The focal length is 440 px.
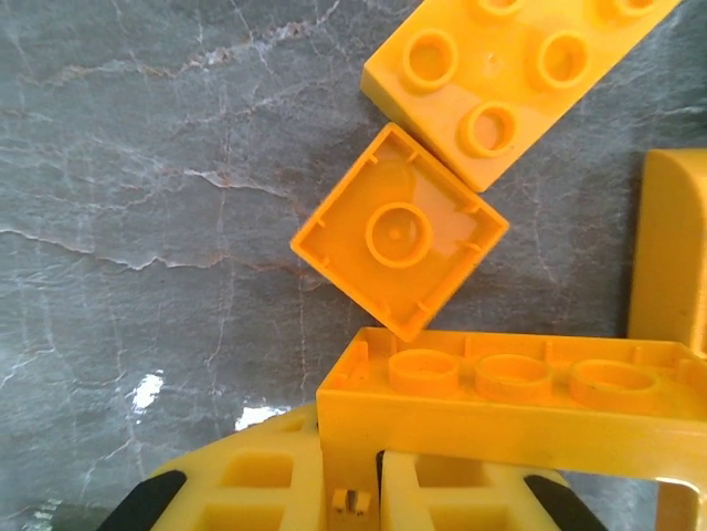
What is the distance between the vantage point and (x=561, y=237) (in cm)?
10.2

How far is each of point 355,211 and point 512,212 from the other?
3.9 cm

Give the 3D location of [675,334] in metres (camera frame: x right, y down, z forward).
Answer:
(0.066, 0.014, 0.087)

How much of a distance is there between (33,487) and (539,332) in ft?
0.45

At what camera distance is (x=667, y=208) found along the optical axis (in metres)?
0.09

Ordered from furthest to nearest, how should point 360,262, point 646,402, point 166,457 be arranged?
point 166,457, point 360,262, point 646,402

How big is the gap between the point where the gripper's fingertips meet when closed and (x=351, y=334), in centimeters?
2.2

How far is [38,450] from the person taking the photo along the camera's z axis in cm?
11.1

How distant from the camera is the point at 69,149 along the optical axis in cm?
9.6

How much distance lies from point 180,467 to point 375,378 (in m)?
0.03

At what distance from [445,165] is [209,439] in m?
0.09

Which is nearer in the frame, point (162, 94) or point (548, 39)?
point (548, 39)

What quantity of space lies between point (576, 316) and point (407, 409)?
60 millimetres

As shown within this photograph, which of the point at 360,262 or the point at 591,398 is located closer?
the point at 591,398

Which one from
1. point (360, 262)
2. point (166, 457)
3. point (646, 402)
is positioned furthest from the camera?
point (166, 457)

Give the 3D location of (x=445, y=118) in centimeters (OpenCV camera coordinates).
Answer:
(1.7, -2.6, 7.8)

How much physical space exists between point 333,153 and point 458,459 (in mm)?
66

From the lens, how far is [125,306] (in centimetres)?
10.3

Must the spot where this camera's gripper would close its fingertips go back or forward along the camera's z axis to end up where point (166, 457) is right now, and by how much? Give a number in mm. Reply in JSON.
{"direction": "forward", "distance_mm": 18}

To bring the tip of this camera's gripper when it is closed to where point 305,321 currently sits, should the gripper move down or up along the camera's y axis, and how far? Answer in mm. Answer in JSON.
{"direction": "up", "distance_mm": 22}

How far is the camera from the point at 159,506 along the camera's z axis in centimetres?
5.5

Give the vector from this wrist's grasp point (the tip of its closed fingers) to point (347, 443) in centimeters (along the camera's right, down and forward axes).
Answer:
(-0.1, -0.5, -2.2)

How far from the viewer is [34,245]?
0.10 metres

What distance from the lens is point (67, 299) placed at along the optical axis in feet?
0.34

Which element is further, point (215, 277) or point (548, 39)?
point (215, 277)

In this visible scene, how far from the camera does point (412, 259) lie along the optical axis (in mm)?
85

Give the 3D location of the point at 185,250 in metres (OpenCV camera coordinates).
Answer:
(-0.038, -0.004, 0.101)
